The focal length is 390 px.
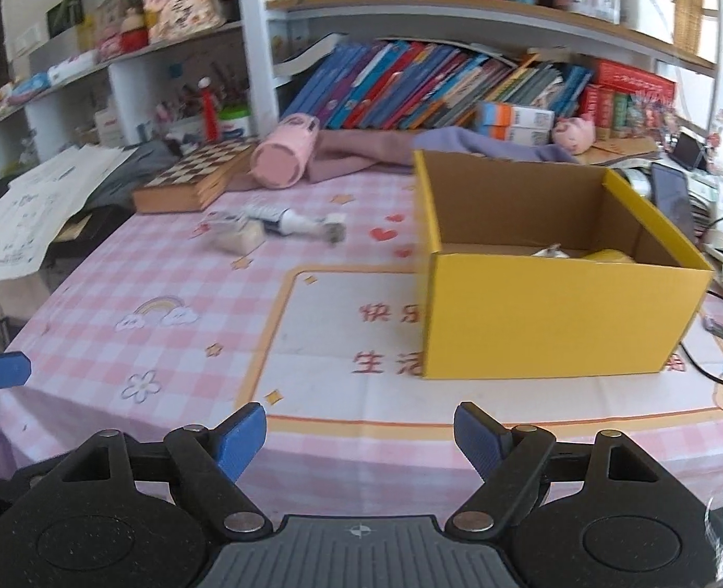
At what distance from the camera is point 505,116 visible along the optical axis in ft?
2.147

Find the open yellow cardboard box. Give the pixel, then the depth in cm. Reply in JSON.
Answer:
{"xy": [554, 303], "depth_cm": 24.8}

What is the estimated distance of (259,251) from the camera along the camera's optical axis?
47.7 centimetres

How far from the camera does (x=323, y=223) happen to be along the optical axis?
48.6 cm

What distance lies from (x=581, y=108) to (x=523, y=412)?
2.315 ft

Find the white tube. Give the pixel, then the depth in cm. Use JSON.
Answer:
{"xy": [293, 222], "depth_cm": 48.7}

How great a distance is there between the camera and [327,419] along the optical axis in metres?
0.283

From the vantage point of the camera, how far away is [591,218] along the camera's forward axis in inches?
16.61

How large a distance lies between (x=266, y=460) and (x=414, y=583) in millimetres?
258

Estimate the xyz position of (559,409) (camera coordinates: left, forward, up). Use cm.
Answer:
(-16.0, 27.5, -9.0)

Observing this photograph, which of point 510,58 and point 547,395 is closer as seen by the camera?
point 547,395

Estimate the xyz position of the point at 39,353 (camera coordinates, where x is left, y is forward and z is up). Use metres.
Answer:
(0.384, 0.344, -0.064)

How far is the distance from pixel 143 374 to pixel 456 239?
38.0 centimetres

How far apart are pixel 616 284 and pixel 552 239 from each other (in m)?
0.234

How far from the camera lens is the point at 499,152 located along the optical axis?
660 millimetres

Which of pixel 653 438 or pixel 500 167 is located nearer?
pixel 653 438

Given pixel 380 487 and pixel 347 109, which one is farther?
pixel 347 109

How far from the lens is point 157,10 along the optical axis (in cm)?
54.2

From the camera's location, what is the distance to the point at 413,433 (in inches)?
10.62
